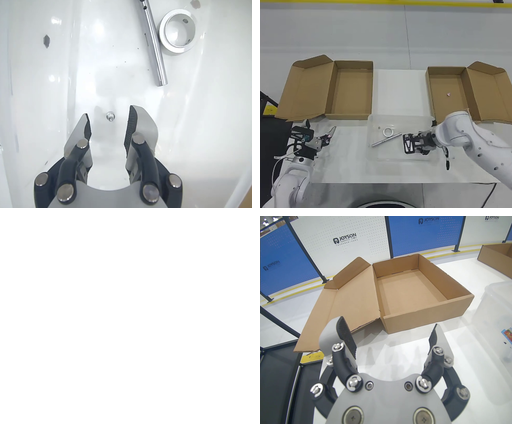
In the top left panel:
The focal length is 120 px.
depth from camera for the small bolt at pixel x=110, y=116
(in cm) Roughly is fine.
Maybe 17cm.

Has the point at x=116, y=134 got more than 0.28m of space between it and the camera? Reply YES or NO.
NO

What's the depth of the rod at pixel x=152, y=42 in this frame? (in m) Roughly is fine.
I'd estimate 0.16m.

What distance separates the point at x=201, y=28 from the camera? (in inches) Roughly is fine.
7in from the camera.

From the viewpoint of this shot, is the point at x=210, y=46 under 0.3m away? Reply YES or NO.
YES

